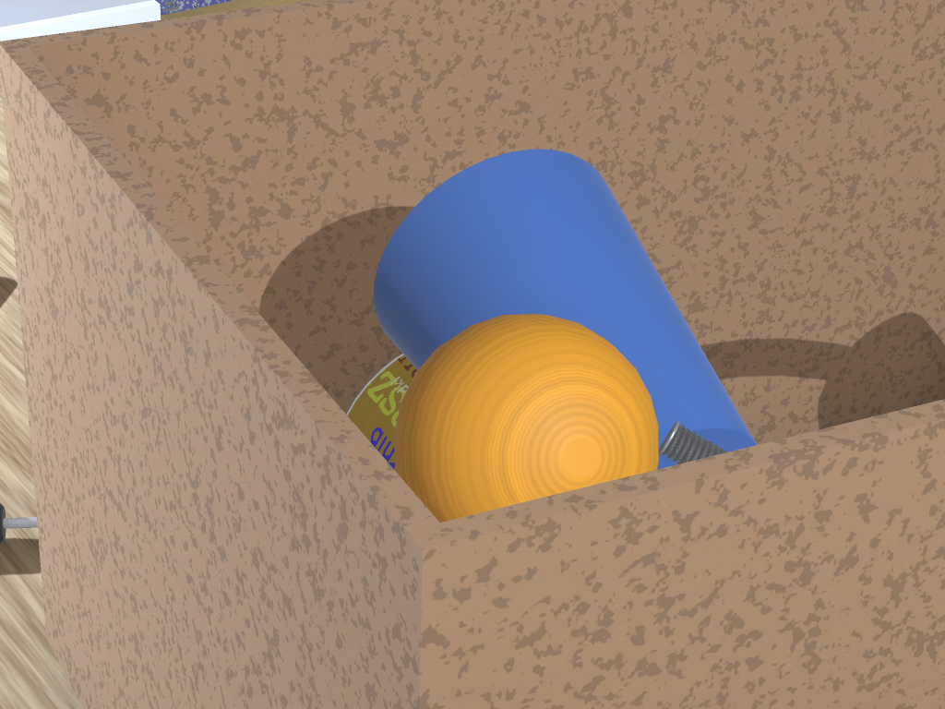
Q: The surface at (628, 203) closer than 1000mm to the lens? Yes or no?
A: yes
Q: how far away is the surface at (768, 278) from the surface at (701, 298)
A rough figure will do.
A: 30mm
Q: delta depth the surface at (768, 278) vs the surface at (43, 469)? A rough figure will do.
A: 116mm
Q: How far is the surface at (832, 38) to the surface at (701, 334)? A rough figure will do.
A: 121mm
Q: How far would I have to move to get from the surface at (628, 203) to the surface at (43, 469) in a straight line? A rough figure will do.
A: 227mm
